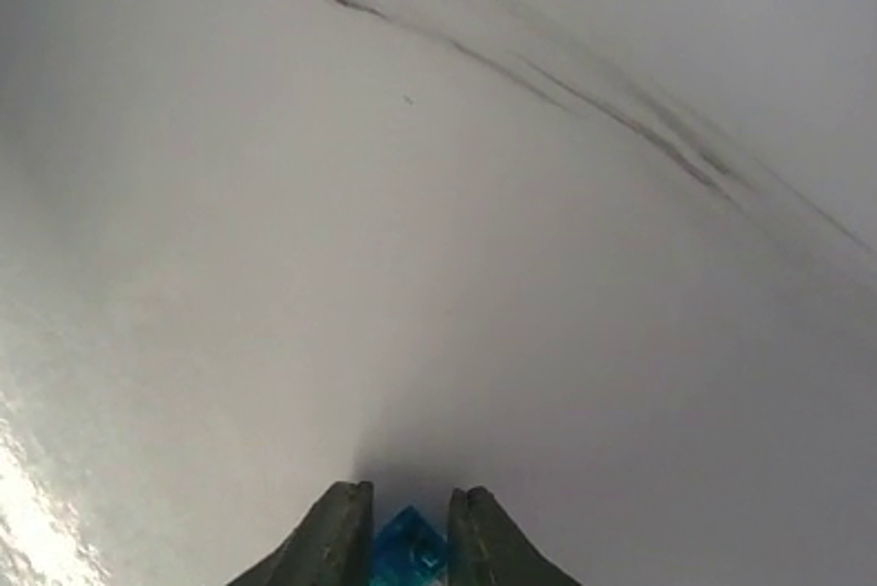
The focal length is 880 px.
tiny blue fuse visible	Yes
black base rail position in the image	Black base rail not visible
